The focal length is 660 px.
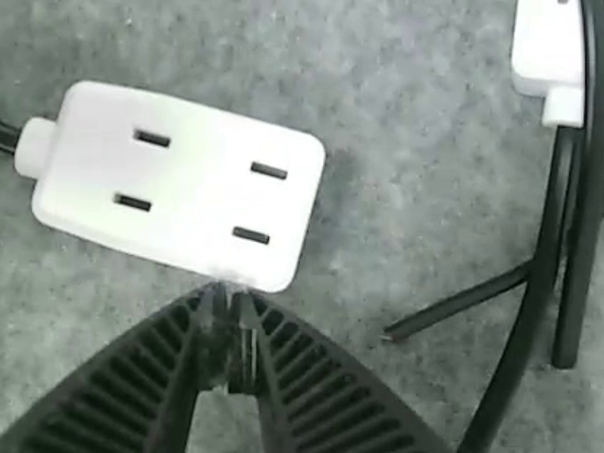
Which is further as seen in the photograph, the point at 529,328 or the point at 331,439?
the point at 529,328

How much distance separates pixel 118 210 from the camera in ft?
0.41

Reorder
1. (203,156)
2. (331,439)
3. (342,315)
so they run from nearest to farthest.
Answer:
(331,439), (203,156), (342,315)

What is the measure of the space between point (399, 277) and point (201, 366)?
53 mm

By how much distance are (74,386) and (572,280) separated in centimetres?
10.3

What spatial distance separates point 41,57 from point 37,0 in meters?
0.01

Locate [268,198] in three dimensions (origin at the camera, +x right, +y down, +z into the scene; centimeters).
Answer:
(-0.6, -0.5, 12.7)

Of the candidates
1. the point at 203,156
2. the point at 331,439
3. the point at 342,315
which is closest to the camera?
the point at 331,439

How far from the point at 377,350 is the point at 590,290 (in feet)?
0.17

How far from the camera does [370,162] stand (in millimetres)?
148

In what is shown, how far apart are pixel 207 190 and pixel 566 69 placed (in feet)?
0.26

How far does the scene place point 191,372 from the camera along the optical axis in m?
0.11

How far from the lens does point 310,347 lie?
0.360 ft

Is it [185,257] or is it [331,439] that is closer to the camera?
[331,439]

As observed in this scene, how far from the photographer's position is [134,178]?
125mm

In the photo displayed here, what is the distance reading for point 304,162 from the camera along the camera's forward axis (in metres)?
0.13

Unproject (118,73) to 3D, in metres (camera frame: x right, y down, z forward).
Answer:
(-0.039, -0.033, 0.137)

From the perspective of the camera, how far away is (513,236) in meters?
0.15

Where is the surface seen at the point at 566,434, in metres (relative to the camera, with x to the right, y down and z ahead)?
(0.059, 0.047, 0.156)

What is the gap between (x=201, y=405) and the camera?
140 millimetres

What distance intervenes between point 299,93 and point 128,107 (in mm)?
39

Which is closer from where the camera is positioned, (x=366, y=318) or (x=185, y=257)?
(x=185, y=257)

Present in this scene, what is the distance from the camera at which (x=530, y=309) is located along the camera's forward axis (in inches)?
5.80
